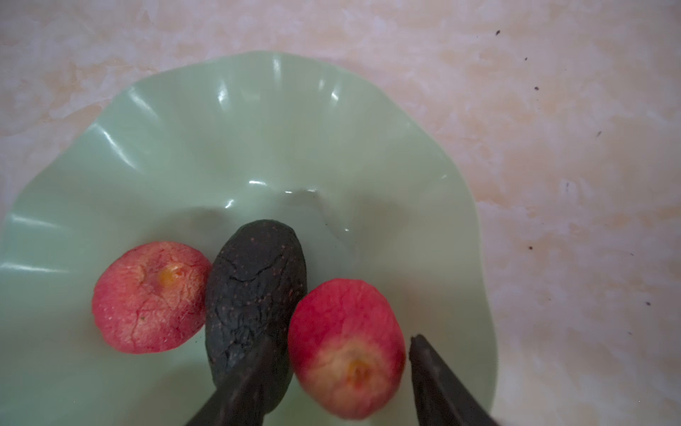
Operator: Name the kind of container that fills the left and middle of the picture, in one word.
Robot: Bowl
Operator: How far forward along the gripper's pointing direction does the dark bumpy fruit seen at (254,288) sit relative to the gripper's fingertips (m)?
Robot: 0.024 m
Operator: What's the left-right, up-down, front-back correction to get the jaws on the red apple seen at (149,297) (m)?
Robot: 0.086 m left, 0.005 m up, 0.022 m forward
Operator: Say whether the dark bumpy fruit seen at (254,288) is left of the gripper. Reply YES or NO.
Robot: YES
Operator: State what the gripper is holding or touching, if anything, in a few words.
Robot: Possibly the red fruit between its fingers; contact is unclear
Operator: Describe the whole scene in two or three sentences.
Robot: A pale green bowl with a wavy rim sits on a light, beige-pink mottled surface. Inside it are two red, apple-like fruits and a dark, bumpy oval fruit that looks like an avocado. The dark tips of a gripper reach in from the bottom edge, and a few small dark specks are scattered on the surface to the right.
